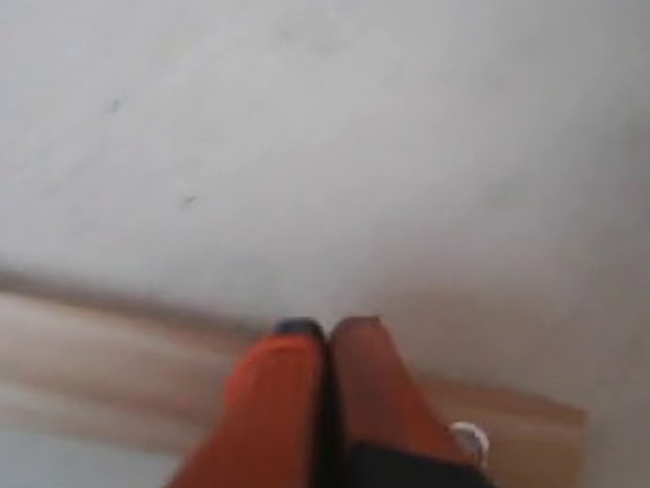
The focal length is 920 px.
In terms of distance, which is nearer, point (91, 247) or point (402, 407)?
point (402, 407)

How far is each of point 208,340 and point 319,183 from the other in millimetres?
29

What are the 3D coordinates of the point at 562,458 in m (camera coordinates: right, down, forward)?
(0.033, 0.030, 0.135)

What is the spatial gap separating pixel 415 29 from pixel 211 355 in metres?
0.059

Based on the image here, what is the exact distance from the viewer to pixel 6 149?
0.450 ft

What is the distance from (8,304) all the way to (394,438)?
2.52 inches

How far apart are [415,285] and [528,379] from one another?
0.071ft

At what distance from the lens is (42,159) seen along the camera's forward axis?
13.7cm

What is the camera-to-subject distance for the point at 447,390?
13.4cm

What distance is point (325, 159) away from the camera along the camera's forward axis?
0.142 metres

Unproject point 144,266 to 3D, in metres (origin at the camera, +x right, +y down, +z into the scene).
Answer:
(-0.027, 0.003, 0.138)

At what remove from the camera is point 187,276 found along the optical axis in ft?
0.455

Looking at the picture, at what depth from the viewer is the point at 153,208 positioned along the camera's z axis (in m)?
0.139

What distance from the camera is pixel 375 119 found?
14.3 cm

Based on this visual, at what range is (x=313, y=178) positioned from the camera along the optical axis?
141 millimetres

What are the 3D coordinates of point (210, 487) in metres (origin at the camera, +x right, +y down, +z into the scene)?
(-0.010, 0.020, 0.081)

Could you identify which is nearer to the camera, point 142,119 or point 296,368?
point 296,368

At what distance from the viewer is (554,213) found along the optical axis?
14.5 centimetres

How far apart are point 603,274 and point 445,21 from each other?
0.152 feet

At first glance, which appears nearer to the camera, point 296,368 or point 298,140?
point 296,368

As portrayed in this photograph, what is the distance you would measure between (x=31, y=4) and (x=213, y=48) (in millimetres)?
28
